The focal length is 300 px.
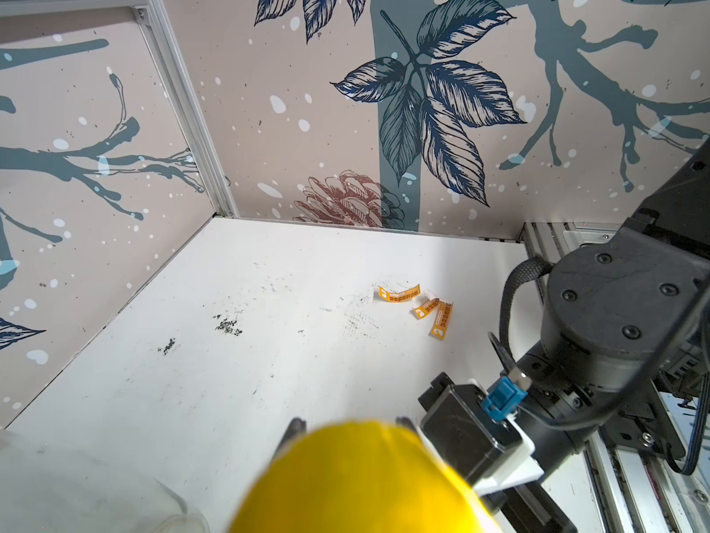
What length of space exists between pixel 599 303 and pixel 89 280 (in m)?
0.69

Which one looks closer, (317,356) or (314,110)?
(317,356)

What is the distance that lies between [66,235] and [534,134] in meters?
0.79

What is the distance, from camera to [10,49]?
1.261 feet

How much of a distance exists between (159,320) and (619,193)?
85.5 centimetres

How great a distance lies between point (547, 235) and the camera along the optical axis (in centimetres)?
60.0

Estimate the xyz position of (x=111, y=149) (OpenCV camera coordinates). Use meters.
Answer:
(-0.436, -0.195, 0.522)

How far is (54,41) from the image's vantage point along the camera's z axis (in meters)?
0.43

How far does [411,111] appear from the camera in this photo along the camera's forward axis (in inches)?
20.89

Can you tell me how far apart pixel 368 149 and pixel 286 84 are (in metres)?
0.19

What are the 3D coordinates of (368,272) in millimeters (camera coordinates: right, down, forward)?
(24, 10, 563)

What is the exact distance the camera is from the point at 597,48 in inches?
16.76

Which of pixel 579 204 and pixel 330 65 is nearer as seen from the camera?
pixel 330 65

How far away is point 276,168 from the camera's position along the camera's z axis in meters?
0.69

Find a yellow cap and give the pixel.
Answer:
(364,479)

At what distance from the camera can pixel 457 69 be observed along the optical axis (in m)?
0.47

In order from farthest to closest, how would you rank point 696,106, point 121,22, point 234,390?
1. point 121,22
2. point 696,106
3. point 234,390

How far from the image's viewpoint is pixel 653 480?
315mm
